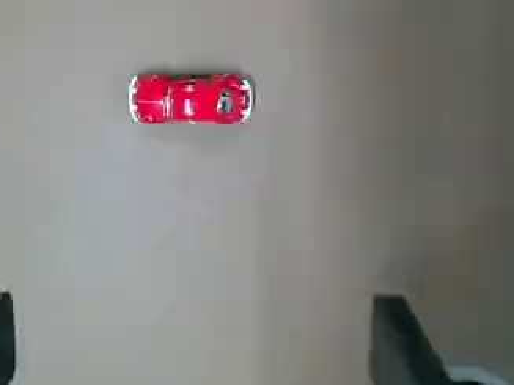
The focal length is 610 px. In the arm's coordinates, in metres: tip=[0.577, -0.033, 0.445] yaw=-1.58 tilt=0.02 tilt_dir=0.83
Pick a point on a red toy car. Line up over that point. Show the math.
Red toy car: pixel (220, 99)
Where the gripper would land: (235, 111)
Error right in the image ≈ -0.013 m
Error up in the image ≈ 0.011 m
Image right, in the arm's axes = (cos(yaw), sin(yaw)) = (cos(-1.58), sin(-1.58)) = (-0.009, -1.000)
Image up, in the arm's axes = (-sin(yaw), cos(yaw)) = (1.000, -0.009)
Move = error right · image right + error up · image up = -0.013 · (-0.009, -1.000) + 0.011 · (1.000, -0.009) = (0.011, 0.013) m
New position = tip + move = (0.577, -0.033) + (0.011, 0.013) = (0.588, -0.020) m
Length of the move = √(0.011² + 0.013²) = 0.017 m
Lined up before moving (within 0.02 m)? 0.017 < 0.02, so yes
